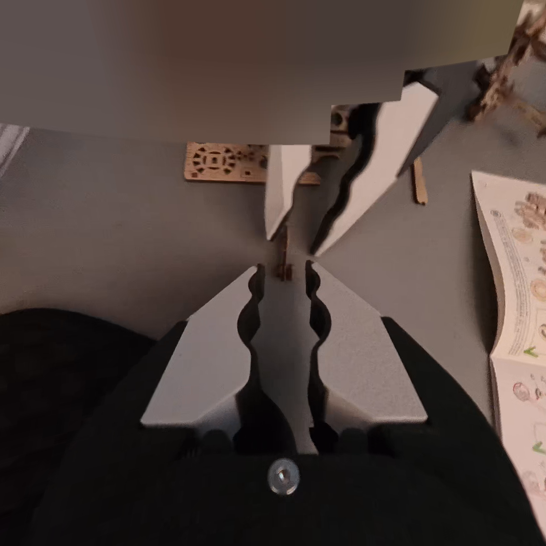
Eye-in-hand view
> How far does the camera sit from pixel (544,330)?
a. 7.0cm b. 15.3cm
b.
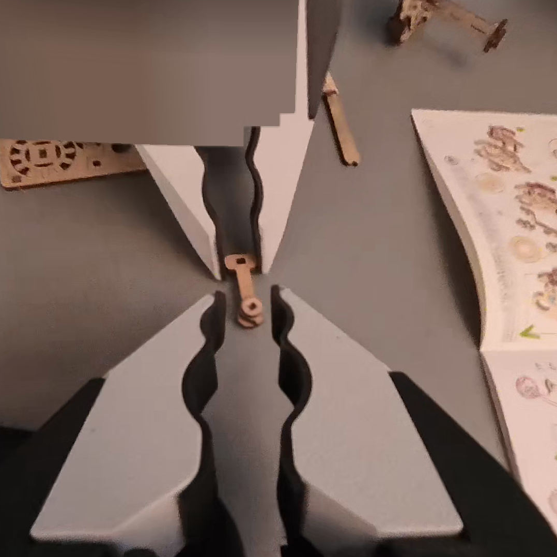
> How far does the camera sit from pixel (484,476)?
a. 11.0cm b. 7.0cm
b.
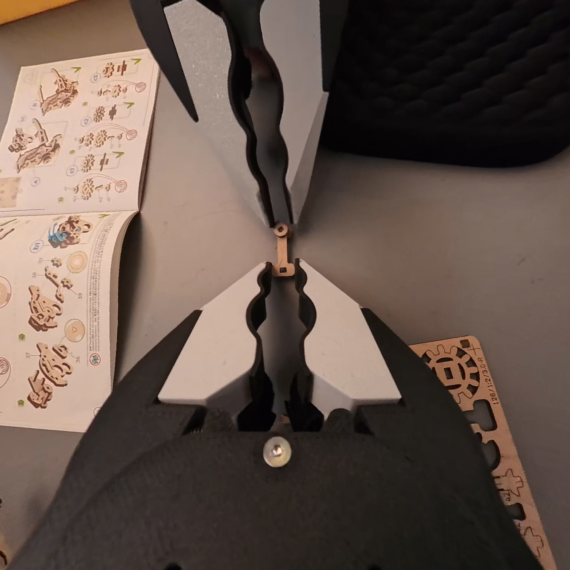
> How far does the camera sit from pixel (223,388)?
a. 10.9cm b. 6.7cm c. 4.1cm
b.
